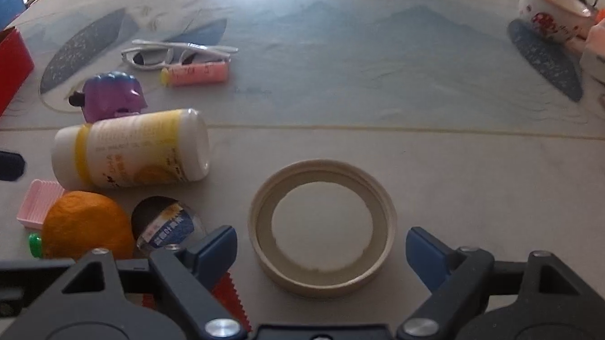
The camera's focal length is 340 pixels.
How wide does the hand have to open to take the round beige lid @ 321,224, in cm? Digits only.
7.2

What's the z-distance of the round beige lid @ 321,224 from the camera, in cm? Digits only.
16.5

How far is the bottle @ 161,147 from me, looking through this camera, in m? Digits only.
0.175

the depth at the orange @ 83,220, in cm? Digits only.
13.2

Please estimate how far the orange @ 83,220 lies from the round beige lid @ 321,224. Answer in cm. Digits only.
12.1

